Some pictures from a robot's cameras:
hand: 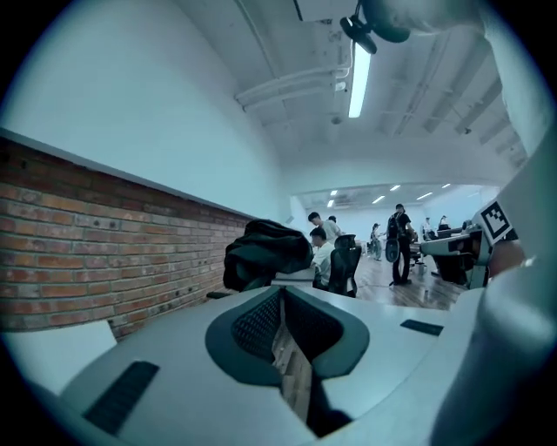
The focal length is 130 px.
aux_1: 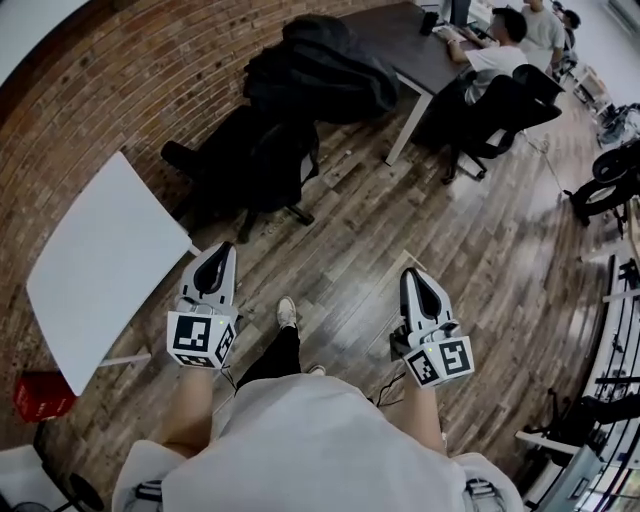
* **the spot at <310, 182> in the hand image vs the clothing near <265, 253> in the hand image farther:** spot at <310, 182> in the hand image
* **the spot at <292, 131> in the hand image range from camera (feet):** 7.1
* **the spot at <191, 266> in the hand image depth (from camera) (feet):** 2.7
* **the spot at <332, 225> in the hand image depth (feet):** 7.2
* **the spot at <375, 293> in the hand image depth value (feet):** 6.1
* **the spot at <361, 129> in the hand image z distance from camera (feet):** 7.5
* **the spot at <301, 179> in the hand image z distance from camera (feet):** 9.3
